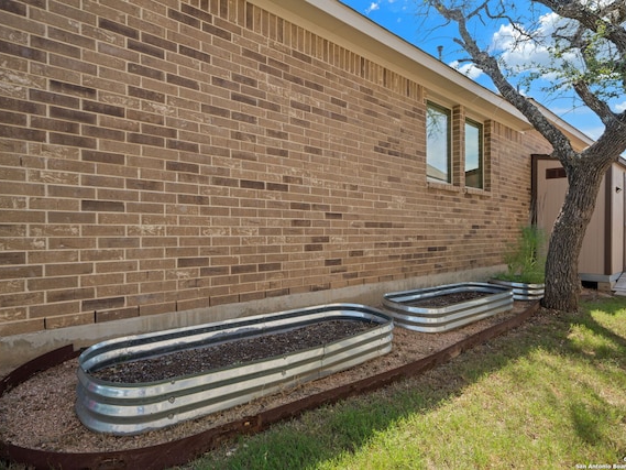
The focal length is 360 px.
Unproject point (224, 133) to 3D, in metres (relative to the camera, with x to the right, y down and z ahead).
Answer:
(-0.86, -0.99, 3.56)

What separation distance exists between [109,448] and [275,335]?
5.47 feet

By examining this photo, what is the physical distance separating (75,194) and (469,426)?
322 centimetres

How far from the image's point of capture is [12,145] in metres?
2.50

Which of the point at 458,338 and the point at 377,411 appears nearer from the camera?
the point at 377,411

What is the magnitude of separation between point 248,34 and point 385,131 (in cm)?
239

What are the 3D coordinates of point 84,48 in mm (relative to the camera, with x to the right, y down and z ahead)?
(-1734, -1410, 2779)

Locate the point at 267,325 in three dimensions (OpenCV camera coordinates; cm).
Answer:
(-41, 82, 332)

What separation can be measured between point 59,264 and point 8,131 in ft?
3.16

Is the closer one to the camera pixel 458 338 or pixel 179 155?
pixel 179 155

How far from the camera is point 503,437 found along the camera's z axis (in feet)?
7.31

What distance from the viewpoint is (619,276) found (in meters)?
8.73

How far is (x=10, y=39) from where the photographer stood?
2490mm

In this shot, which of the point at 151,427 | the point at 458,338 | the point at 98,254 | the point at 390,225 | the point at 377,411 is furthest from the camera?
the point at 390,225

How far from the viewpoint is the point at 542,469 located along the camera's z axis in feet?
6.44

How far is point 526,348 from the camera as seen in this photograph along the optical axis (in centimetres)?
389

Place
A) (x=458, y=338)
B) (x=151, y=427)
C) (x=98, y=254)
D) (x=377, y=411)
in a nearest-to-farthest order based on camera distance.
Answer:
(x=151, y=427), (x=377, y=411), (x=98, y=254), (x=458, y=338)

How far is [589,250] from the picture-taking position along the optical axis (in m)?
8.11

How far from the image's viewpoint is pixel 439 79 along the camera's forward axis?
19.4ft

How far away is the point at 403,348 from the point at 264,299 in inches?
59.4

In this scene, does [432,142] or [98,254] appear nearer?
[98,254]

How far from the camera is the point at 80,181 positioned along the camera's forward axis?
9.10ft

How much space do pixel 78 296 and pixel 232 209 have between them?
148 centimetres
